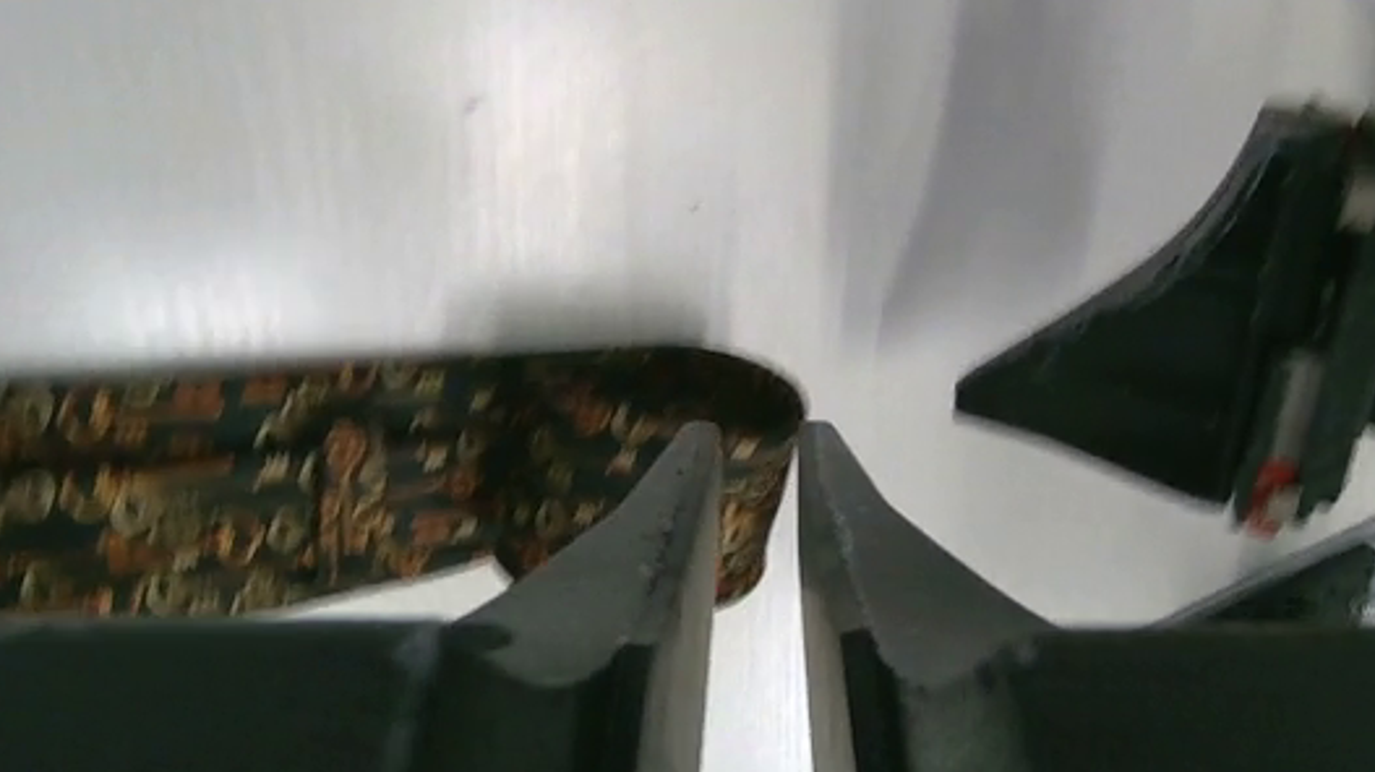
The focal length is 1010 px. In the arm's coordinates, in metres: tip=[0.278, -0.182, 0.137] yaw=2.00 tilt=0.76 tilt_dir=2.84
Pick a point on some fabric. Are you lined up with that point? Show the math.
Fabric: at (254, 491)
Where the gripper would land, going straight down: (499, 255)
Error right in the picture: about -0.063 m
Error up in the picture: about -0.045 m
Picture right, in the arm's axes = (cos(yaw), sin(yaw)) = (cos(2.00), sin(2.00)) = (-0.416, 0.909)
Picture up, in the arm's axes = (-sin(yaw), cos(yaw)) = (-0.909, -0.416)
Move = error right * picture right + error up * picture up = -0.063 * (-0.416, 0.909) + (-0.045) * (-0.909, -0.416) = (0.067, -0.039) m
Target = tip + move = (0.278, -0.182) + (0.067, -0.039) = (0.345, -0.221) m
Distance to move = sqrt(0.067^2 + (-0.039)^2) = 0.078 m
Lined up (within 0.02 m)? 0.078 >= 0.02, so no
